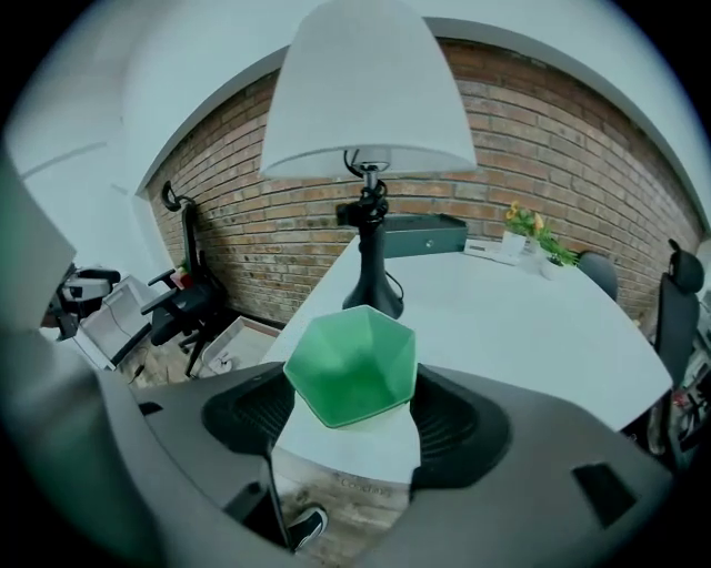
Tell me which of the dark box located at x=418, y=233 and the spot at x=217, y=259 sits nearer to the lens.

The dark box located at x=418, y=233.

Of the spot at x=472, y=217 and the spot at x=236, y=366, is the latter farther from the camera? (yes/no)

Yes.

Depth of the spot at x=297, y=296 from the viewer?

95.8 cm.

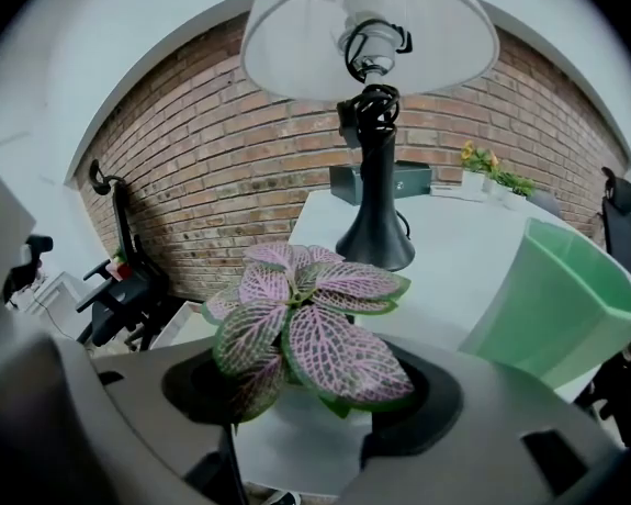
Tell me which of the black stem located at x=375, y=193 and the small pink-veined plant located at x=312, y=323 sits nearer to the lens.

The small pink-veined plant.

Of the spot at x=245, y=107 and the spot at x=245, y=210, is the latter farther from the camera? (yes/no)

Yes.

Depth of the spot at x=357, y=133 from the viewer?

13.5 cm.

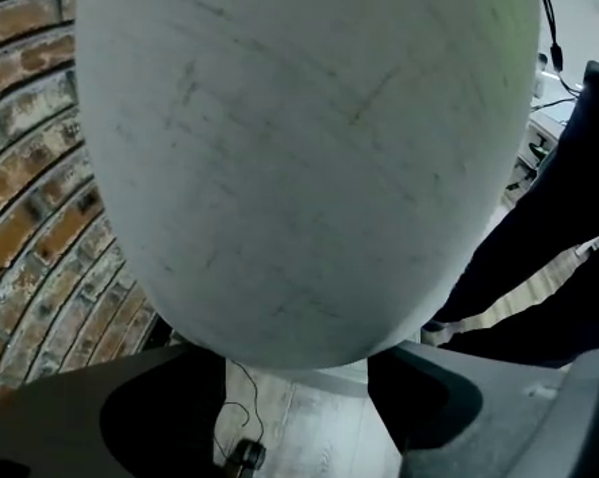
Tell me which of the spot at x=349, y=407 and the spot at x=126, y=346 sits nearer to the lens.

The spot at x=126, y=346.

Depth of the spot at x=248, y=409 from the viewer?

43.6 cm.

